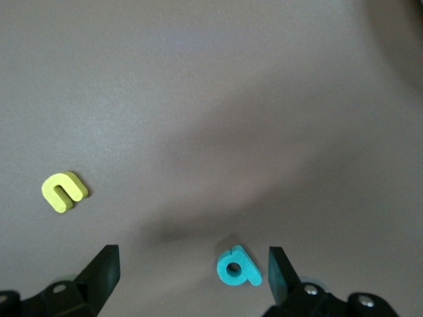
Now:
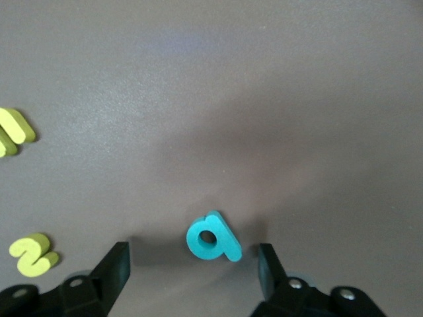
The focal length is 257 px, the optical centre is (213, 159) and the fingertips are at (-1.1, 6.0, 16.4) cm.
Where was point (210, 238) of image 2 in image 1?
[236, 267]
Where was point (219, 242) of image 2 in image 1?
[243, 270]
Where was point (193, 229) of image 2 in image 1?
[222, 263]
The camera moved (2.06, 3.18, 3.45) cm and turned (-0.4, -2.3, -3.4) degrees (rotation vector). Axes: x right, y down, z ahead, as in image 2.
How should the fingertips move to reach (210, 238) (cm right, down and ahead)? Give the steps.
In image 1: (236, 267)
Lens distortion: small
Corrected for the turn = (236, 267) rotated by (0.4, 2.3, 3.4) degrees = (240, 267)
Disparity in x = 240 - 210 = 30 px
Pixels from centre = 240 - 213 = 27 px
Depth = (focal length * move right - pixels from centre * move ahead) / disparity = (257 * 2.06 - 27 * 3.45) / 30 = (529.42 - 93.15) / 30 = 436.27 / 30 = 14.5 cm
Right of the camera = (x - centre x) * depth / focal length = (210 - 213) * 14.5 / 257 = -0.2 cm
Down from the camera = (y - centre y) * depth / focal length = (238 - 159) * 14.5 / 257 = 4.5 cm
Offset = (right, down, depth) - fingertips = (-0.2, 4.5, 14.5) - (-1.1, 6.0, 16.4) = (0.9, -1.5, -1.9) cm
If I closed now, would that point be between the fingertips? maybe
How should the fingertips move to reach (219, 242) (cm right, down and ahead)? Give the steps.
In image 1: (243, 270)
Lens distortion: small
Corrected for the turn = (243, 270) rotated by (0.4, 2.3, 3.4) degrees = (247, 270)
Disparity in x = 247 - 219 = 28 px
Pixels from centre = 247 - 213 = 34 px
Depth = (focal length * move right - pixels from centre * move ahead) / disparity = (257 * 2.06 - 34 * 3.45) / 28 = (529.42 - 117.3) / 28 = 412.12 / 28 = 14.7 cm
Right of the camera = (x - centre x) * depth / focal length = (219 - 213) * 14.7 / 257 = 0.3 cm
Down from the camera = (y - centre y) * depth / focal length = (242 - 159) * 14.7 / 257 = 4.7 cm
Offset = (right, down, depth) - fingertips = (0.3, 4.7, 14.7) - (-1.1, 6.0, 16.4) = (1.4, -1.3, -1.7) cm
If I closed now, would that point be between the fingertips? maybe
